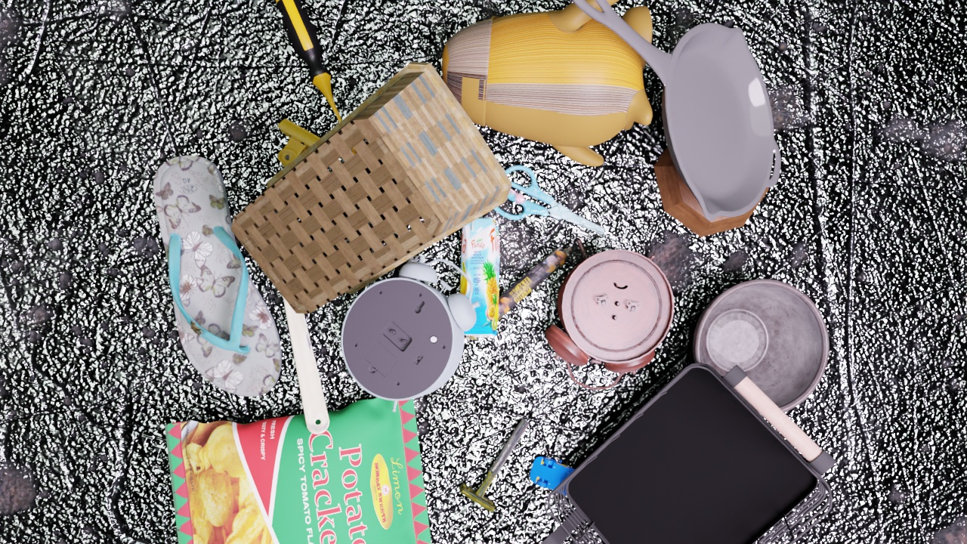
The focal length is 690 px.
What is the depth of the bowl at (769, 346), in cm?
76.1
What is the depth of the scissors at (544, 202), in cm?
77.3
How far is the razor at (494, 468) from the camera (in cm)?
77.0
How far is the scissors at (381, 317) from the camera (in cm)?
75.7
